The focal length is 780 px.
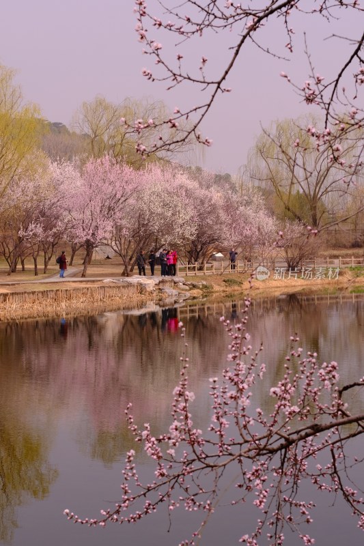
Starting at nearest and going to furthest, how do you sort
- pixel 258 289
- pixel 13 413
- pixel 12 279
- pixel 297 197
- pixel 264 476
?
pixel 264 476, pixel 13 413, pixel 12 279, pixel 258 289, pixel 297 197

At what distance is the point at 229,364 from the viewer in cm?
2111

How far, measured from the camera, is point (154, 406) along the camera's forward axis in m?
16.3

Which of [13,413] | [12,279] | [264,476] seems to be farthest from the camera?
[12,279]

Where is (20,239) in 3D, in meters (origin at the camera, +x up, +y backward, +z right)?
(1.80, -41.38, -8.60)

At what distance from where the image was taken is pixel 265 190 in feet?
237

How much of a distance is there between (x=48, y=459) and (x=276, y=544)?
7.78 m

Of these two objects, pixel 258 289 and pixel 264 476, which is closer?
pixel 264 476

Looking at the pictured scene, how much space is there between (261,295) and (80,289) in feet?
37.4

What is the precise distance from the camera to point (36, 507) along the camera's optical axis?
36.6ft

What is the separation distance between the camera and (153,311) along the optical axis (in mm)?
33812

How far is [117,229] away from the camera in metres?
45.5

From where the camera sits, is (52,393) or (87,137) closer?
(52,393)

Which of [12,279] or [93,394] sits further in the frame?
[12,279]

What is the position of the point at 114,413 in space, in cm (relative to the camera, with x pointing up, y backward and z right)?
(-287, -1580, -138)

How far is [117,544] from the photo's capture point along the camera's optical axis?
994 centimetres

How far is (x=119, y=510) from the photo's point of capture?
579 centimetres

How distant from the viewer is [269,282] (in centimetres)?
4756

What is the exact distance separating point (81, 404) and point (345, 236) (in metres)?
51.4

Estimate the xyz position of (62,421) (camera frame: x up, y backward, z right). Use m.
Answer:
(-2.92, -15.24, -2.35)

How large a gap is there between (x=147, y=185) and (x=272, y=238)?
32.4 ft

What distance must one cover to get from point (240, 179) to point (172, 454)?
66.2 m

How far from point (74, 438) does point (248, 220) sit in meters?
40.0
